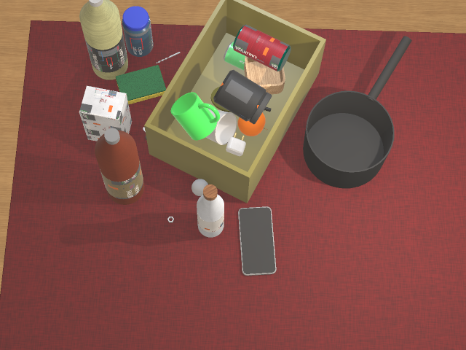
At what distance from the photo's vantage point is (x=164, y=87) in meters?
2.291

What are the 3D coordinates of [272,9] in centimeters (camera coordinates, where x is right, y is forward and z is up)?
(14.2, 342.3, 58.9)

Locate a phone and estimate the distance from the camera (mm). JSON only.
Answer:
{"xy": [257, 240], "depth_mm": 2180}

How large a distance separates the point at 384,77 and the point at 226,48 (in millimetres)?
386

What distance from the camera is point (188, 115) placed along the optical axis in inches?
82.73

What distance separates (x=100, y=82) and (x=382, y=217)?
74.7cm

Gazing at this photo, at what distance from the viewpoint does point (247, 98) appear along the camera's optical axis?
6.966 ft

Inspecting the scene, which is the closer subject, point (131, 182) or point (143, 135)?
point (131, 182)

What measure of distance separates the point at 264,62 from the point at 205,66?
19.5 cm

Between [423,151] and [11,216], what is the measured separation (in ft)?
3.198

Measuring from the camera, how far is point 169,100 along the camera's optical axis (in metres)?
2.163

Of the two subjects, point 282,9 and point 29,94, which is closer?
point 29,94

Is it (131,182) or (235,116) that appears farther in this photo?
(235,116)

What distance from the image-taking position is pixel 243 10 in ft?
7.322

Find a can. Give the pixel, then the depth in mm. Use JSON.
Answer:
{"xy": [261, 47], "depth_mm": 2185}

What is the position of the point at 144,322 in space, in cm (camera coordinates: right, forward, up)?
(-19.6, 211.9, -32.6)

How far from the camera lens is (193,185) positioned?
2199mm

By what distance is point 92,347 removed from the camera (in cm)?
209.8

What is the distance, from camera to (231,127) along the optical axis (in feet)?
7.331
